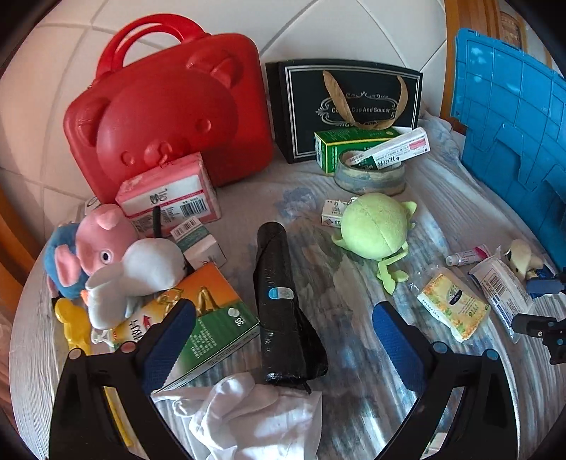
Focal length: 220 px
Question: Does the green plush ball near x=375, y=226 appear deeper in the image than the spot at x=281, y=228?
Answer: No

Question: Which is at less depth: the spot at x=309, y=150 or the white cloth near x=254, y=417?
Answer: The white cloth near x=254, y=417

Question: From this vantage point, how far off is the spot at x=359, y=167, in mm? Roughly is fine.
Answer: Approximately 279 mm

